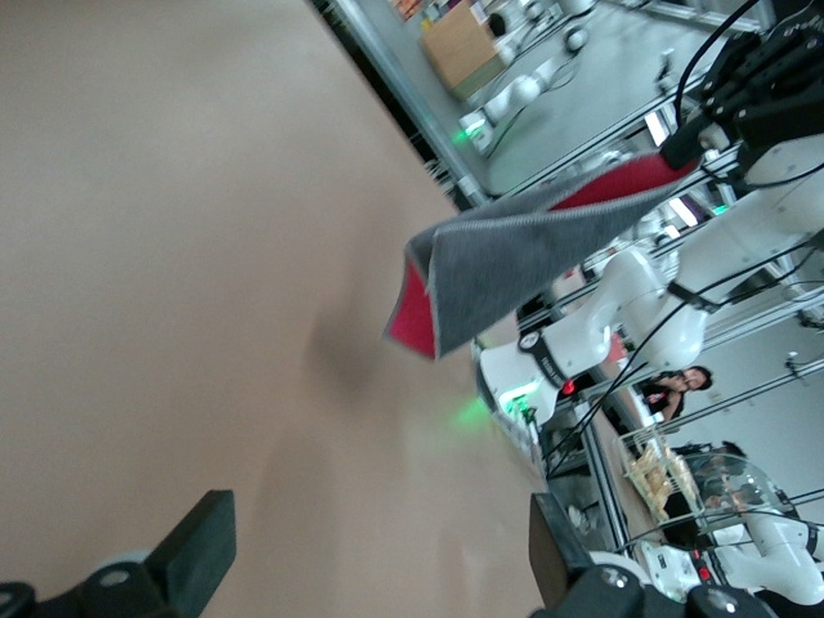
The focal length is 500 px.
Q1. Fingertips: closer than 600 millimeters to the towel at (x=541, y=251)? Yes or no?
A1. yes

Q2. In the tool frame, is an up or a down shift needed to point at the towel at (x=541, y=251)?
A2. up

